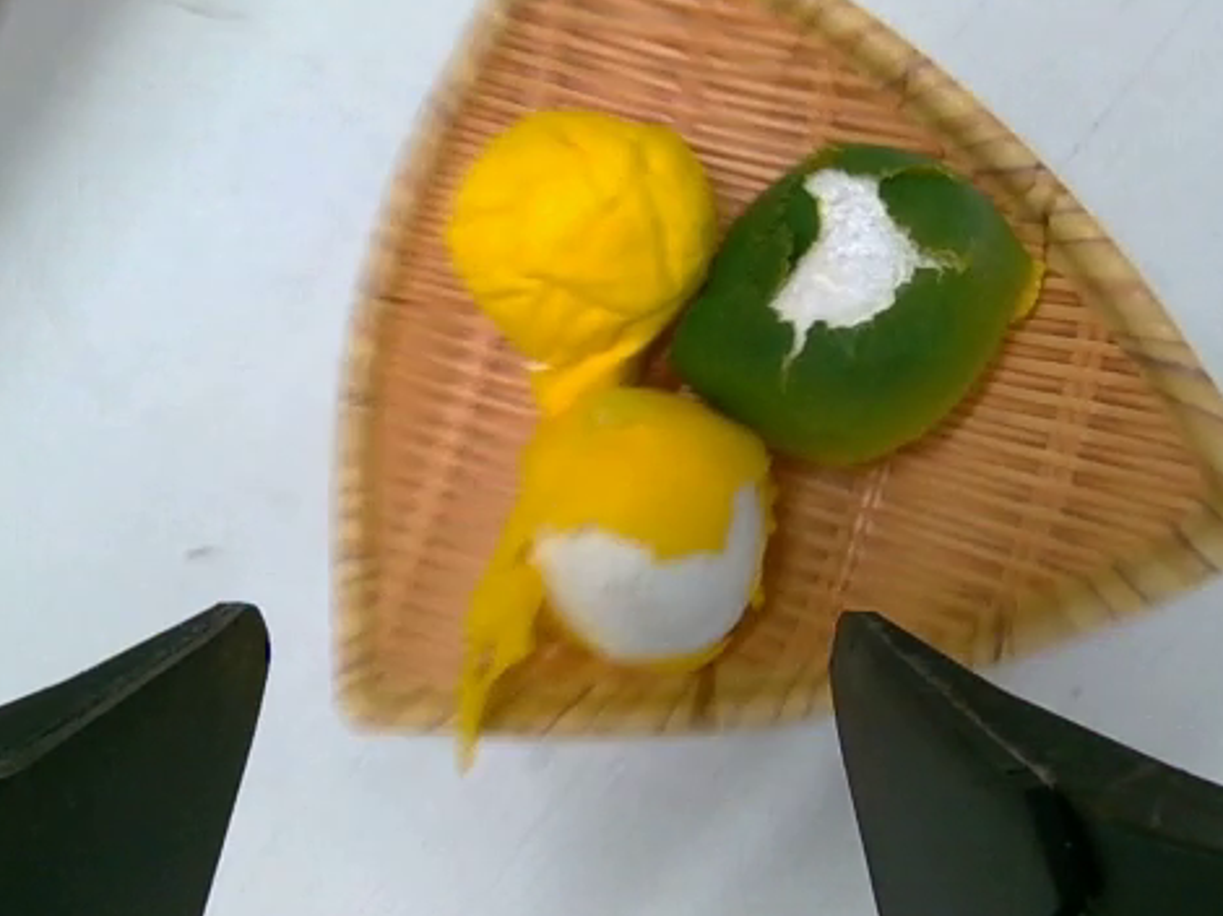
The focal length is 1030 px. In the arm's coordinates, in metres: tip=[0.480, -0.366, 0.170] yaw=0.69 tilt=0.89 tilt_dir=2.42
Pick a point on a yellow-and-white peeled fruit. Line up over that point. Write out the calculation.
Yellow-and-white peeled fruit: pixel (649, 534)
Where the gripper would land: (623, 593)
Offset right in the picture ~ 0.005 m
Offset up in the picture ~ 0.013 m
Picture right, in the arm's axes = (cos(yaw), sin(yaw)) = (cos(0.69), sin(0.69)) = (0.771, 0.637)
Picture up, in the arm's axes = (-sin(yaw), cos(yaw)) = (-0.637, 0.771)
Move = offset right * picture right + offset up * picture up = 0.005 * (0.771, 0.637) + 0.013 * (-0.637, 0.771) = (-0.004, 0.013) m
New position = tip + move = (0.480, -0.366) + (-0.004, 0.013) = (0.476, -0.353) m
Length of the move = sqrt((-0.004)**2 + 0.013**2) = 0.014 m
Already lined up (within 0.02 m)? 0.014 < 0.02, so yes
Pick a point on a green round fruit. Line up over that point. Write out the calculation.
Green round fruit: pixel (860, 316)
Where the gripper would land: (623, 593)
Offset right in the picture ~ 0.049 m
Offset up in the picture ~ 0.057 m
Picture right, in the arm's axes = (cos(yaw), sin(yaw)) = (cos(0.69), sin(0.69)) = (0.771, 0.637)
Picture up, in the arm's axes = (-sin(yaw), cos(yaw)) = (-0.637, 0.771)
Move = offset right * picture right + offset up * picture up = 0.049 * (0.771, 0.637) + 0.057 * (-0.637, 0.771) = (0.001, 0.075) m
New position = tip + move = (0.480, -0.366) + (0.001, 0.075) = (0.481, -0.291) m
Length of the move = sqrt(0.001**2 + 0.075**2) = 0.075 m
Already lined up (within 0.02 m)? 0.075 >= 0.02, so no
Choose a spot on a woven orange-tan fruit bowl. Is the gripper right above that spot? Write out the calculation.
Woven orange-tan fruit bowl: pixel (990, 534)
Where the gripper would land: (623, 593)
Offset right in the picture ~ 0.082 m
Offset up in the picture ~ 0.011 m
Picture right, in the arm's axes = (cos(yaw), sin(yaw)) = (cos(0.69), sin(0.69)) = (0.771, 0.637)
Picture up, in the arm's axes = (-sin(yaw), cos(yaw)) = (-0.637, 0.771)
Move = offset right * picture right + offset up * picture up = 0.082 * (0.771, 0.637) + 0.011 * (-0.637, 0.771) = (0.056, 0.061) m
New position = tip + move = (0.480, -0.366) + (0.056, 0.061) = (0.536, -0.305) m
Length of the move = sqrt(0.056**2 + 0.061**2) = 0.083 m
Lined up (within 0.02 m)? 0.083 >= 0.02, so no
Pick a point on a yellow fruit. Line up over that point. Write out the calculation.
Yellow fruit: pixel (578, 230)
Where the gripper would land: (623, 593)
Offset right in the picture ~ -0.010 m
Offset up in the picture ~ 0.079 m
Picture right, in the arm's axes = (cos(yaw), sin(yaw)) = (cos(0.69), sin(0.69)) = (0.771, 0.637)
Picture up, in the arm's axes = (-sin(yaw), cos(yaw)) = (-0.637, 0.771)
Move = offset right * picture right + offset up * picture up = -0.010 * (0.771, 0.637) + 0.079 * (-0.637, 0.771) = (-0.058, 0.055) m
New position = tip + move = (0.480, -0.366) + (-0.058, 0.055) = (0.422, -0.311) m
Length of the move = sqrt((-0.058)**2 + 0.055**2) = 0.080 m
Already lined up (within 0.02 m)? 0.080 >= 0.02, so no
